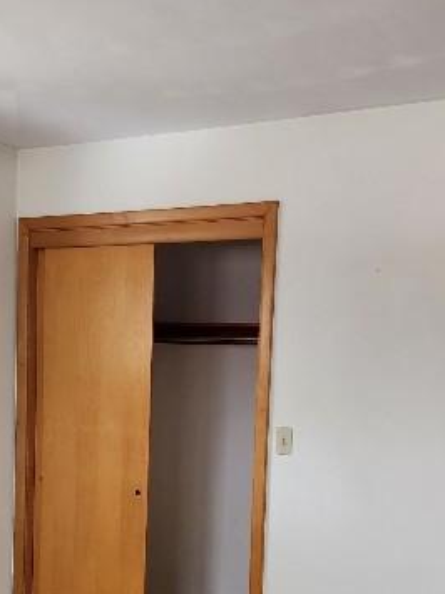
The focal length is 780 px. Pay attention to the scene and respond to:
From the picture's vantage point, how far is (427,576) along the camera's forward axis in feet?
9.17

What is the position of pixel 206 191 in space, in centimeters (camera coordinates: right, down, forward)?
(-7, -43, 336)

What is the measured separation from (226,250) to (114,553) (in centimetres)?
174

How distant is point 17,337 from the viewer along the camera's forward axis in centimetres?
374

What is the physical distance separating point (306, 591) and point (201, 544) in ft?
4.26

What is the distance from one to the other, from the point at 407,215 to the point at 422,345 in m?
0.48

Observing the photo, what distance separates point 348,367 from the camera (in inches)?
118

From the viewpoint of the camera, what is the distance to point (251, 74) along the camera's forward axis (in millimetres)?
2734

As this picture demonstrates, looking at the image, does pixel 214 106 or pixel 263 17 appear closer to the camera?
pixel 263 17

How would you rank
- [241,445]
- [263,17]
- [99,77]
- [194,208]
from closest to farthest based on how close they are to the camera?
[263,17]
[99,77]
[194,208]
[241,445]

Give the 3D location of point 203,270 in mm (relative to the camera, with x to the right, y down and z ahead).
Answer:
(-110, -136, 4389)

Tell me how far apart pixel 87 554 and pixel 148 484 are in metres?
0.48

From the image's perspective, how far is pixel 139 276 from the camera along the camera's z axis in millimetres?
3534

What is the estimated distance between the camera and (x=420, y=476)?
9.34 ft

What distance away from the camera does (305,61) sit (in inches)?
103

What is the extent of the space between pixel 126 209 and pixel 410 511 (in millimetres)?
1762

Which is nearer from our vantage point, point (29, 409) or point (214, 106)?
point (214, 106)

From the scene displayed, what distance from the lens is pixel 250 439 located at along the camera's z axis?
4.11m

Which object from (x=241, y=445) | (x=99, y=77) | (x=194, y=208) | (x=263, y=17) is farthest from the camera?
(x=241, y=445)

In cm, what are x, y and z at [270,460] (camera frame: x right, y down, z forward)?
(19, 67, 312)

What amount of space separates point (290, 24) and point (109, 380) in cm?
181

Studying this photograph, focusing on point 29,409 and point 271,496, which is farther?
point 29,409

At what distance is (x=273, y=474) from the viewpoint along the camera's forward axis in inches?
122
